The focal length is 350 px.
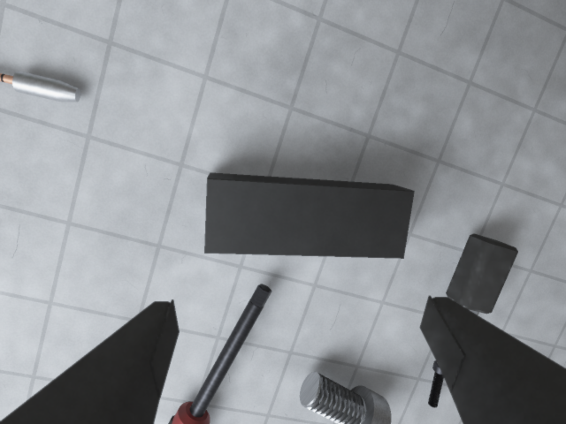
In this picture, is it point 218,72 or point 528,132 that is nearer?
point 218,72

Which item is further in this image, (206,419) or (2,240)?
(206,419)

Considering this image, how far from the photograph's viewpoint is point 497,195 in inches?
8.17

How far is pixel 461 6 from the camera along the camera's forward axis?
0.18 m

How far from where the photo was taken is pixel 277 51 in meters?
0.17

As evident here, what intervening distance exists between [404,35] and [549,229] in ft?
0.49

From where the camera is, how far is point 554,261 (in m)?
0.22

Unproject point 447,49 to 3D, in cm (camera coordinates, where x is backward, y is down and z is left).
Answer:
(-18.4, -8.6, -8.7)

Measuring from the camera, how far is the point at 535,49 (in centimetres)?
19.2

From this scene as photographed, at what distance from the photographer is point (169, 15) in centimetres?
16.2

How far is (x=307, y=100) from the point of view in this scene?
17.9 centimetres

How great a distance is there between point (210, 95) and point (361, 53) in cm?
8.0

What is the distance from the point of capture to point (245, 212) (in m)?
0.16

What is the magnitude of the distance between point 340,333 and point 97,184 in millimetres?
159

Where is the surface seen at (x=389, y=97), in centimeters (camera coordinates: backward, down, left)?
(-18.5, -6.1, -5.7)

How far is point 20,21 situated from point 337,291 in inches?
8.04

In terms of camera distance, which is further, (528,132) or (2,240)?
(528,132)
